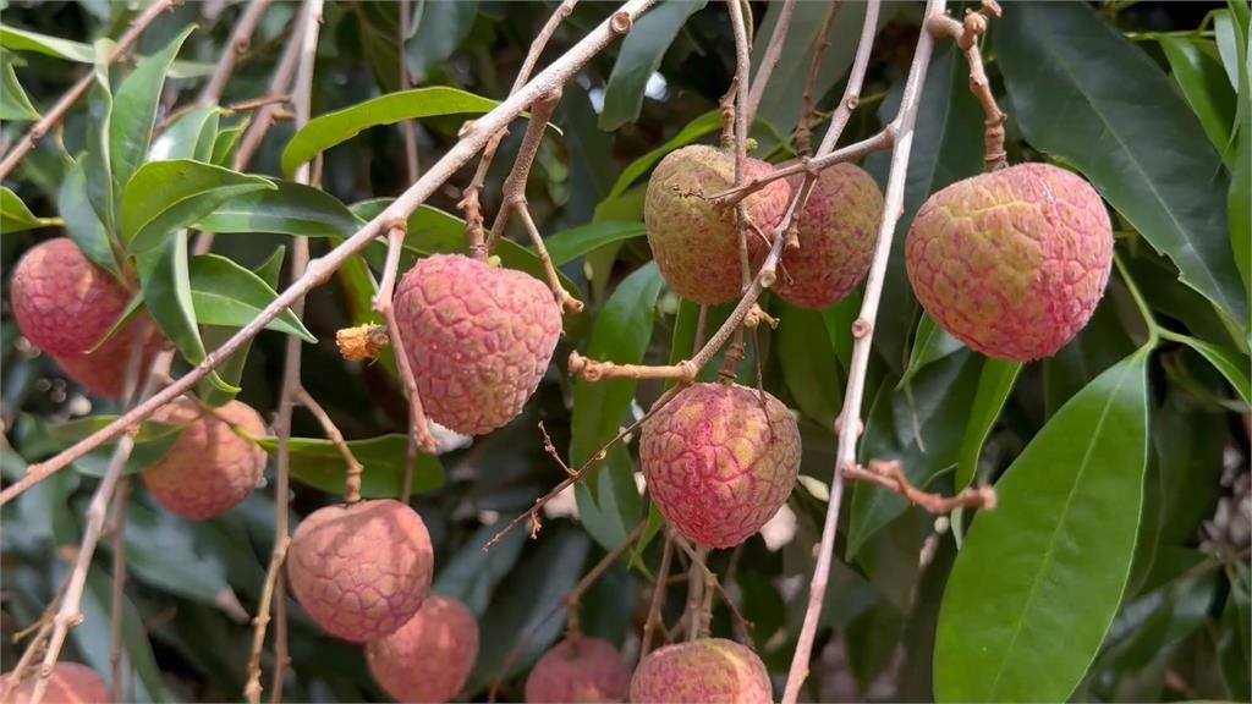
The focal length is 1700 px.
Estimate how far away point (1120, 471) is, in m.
0.31
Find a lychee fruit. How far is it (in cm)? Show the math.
Location: (1010, 259)
Edges: (913, 287), (1110, 232)
Apparent size = √((1110 − 913)² + (287 − 232)²) = 205 px
Real size ≈ 3.2 cm
Depth = focal length × real size ÷ apparent size = 1700 × 3.2 ÷ 205 = 26.5 cm
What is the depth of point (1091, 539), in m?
0.30
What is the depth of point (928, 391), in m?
0.35
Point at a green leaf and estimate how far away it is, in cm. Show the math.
Location: (1048, 553)
Edges: (981, 700), (1143, 350)
Apparent size = √((1143 − 981)² + (700 − 350)²) = 386 px
Real size ≈ 6.9 cm
Depth = focal length × real size ÷ apparent size = 1700 × 6.9 ÷ 386 = 30.4 cm
